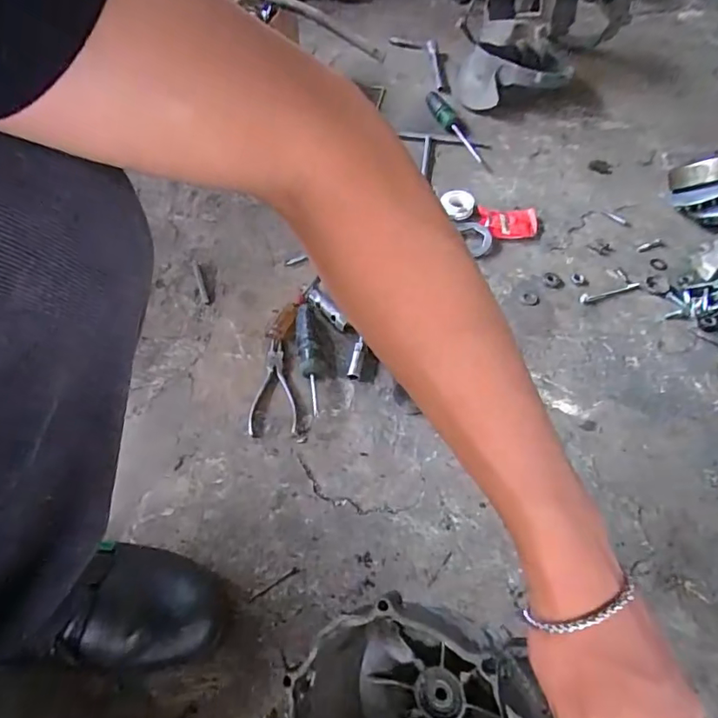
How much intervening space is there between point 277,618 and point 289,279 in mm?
424

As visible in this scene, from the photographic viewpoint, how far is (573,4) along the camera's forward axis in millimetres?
1037

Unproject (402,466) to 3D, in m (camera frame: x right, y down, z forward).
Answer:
(0.048, 0.118, 0.557)

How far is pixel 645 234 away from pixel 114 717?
86.7 cm

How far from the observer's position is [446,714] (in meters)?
0.41

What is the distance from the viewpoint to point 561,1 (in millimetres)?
1024

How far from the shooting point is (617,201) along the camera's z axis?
80.8 centimetres

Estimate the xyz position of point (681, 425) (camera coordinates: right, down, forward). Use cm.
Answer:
(37.2, 7.7, 59.0)

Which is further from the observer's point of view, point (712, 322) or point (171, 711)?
point (712, 322)

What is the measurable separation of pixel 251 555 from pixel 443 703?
21.3 centimetres

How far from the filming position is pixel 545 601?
24.4 centimetres

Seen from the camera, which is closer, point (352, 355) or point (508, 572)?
point (508, 572)

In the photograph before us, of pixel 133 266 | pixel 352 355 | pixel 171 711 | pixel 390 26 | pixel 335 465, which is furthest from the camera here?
pixel 390 26

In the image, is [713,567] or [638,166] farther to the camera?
[638,166]

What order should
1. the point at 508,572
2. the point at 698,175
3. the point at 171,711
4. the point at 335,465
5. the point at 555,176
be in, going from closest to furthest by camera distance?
the point at 171,711 → the point at 508,572 → the point at 335,465 → the point at 698,175 → the point at 555,176

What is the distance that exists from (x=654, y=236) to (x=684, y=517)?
0.43m

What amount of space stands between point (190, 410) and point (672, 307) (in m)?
0.64

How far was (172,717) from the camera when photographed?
1.377 feet

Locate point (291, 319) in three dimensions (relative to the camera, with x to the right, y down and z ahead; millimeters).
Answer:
(-86, -50, 649)

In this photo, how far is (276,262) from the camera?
0.72 meters

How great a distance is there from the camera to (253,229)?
773mm

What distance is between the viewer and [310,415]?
58.3 centimetres

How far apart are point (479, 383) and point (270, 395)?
40.8 centimetres
